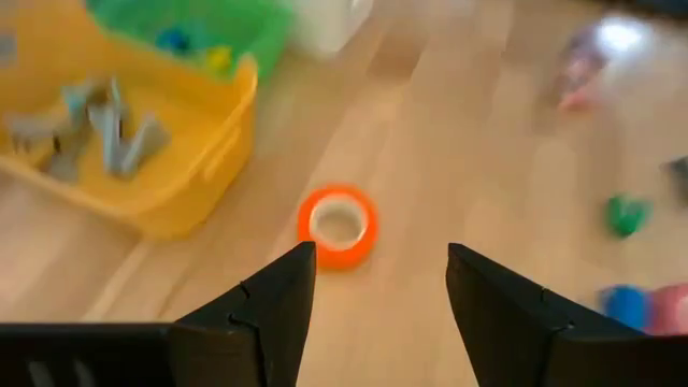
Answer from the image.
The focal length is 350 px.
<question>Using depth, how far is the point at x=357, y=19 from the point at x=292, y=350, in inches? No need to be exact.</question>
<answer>approx 16 in</answer>
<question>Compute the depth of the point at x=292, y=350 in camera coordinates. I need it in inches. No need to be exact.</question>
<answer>Looks like 3 in.</answer>
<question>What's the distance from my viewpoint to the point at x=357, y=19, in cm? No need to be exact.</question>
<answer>40 cm, roughly.</answer>
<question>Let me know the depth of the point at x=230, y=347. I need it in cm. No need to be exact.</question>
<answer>Estimated at 5 cm.</answer>
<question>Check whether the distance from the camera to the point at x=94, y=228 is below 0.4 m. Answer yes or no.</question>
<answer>Yes</answer>
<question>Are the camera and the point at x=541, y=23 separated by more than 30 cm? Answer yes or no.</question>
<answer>Yes</answer>
